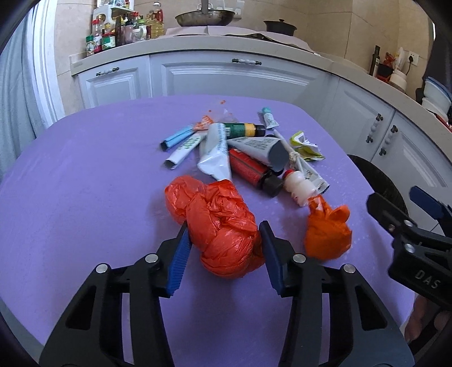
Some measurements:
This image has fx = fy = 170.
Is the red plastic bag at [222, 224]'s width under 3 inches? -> Yes
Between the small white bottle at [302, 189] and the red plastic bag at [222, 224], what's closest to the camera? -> The red plastic bag
